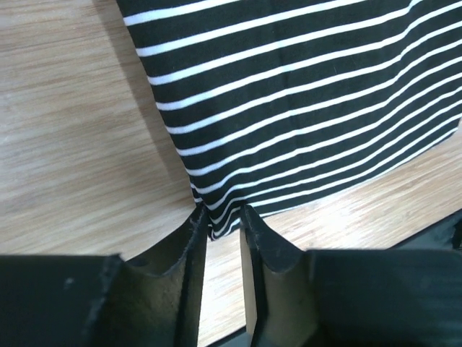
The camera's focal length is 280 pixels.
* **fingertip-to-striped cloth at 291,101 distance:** 64 millimetres
